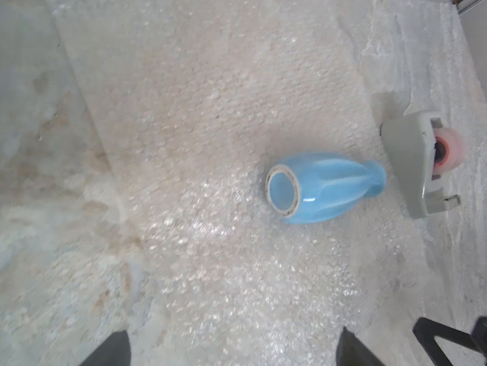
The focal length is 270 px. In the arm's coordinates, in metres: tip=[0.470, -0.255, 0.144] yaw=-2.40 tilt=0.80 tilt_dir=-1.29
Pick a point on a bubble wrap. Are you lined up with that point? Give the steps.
Bubble wrap: at (214, 76)
Going straight down, the gripper lands at: (167, 287)
Offset right in the picture ~ 0.031 m
Offset up in the picture ~ 0.171 m
Picture right, in the arm's axes = (cos(yaw), sin(yaw)) = (cos(-2.40), sin(-2.40)) = (-0.737, -0.675)
Picture up, in the arm's axes = (-sin(yaw), cos(yaw)) = (0.675, -0.737)
Move = offset right * picture right + offset up * picture up = 0.031 * (-0.737, -0.675) + 0.171 * (0.675, -0.737) = (0.093, -0.147) m
Goal = tip + move = (0.470, -0.255) + (0.093, -0.147) = (0.563, -0.402) m
Distance to move = sqrt(0.093**2 + (-0.147)**2) = 0.174 m
Lined up (within 0.02 m)? 0.174 >= 0.02, so no
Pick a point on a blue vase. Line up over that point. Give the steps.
Blue vase: at (322, 187)
Going straight down, the gripper lands at: (167, 287)
Offset right in the picture ~ 0.116 m
Offset up in the picture ~ 0.073 m
Picture right, in the arm's axes = (cos(yaw), sin(yaw)) = (cos(-2.40), sin(-2.40)) = (-0.737, -0.675)
Picture up, in the arm's axes = (-sin(yaw), cos(yaw)) = (0.675, -0.737)
Move = offset right * picture right + offset up * picture up = 0.116 * (-0.737, -0.675) + 0.073 * (0.675, -0.737) = (-0.036, -0.132) m
Goal = tip + move = (0.470, -0.255) + (-0.036, -0.132) = (0.434, -0.387) m
Distance to move = sqrt((-0.036)**2 + (-0.132)**2) = 0.137 m
Lined up before moving (within 0.02 m)? 0.137 >= 0.02, so no
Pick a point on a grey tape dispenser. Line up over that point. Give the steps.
Grey tape dispenser: at (416, 165)
Going straight down, the gripper lands at: (167, 287)
Offset right in the picture ~ 0.268 m
Offset up in the picture ~ 0.112 m
Picture right, in the arm's axes = (cos(yaw), sin(yaw)) = (cos(-2.40), sin(-2.40)) = (-0.737, -0.675)
Picture up, in the arm's axes = (-sin(yaw), cos(yaw)) = (0.675, -0.737)
Move = offset right * picture right + offset up * picture up = 0.268 * (-0.737, -0.675) + 0.112 * (0.675, -0.737) = (-0.122, -0.263) m
Goal = tip + move = (0.470, -0.255) + (-0.122, -0.263) = (0.348, -0.518) m
Distance to move = sqrt((-0.122)**2 + (-0.263)**2) = 0.290 m
Lined up before moving (within 0.02 m)? 0.290 >= 0.02, so no
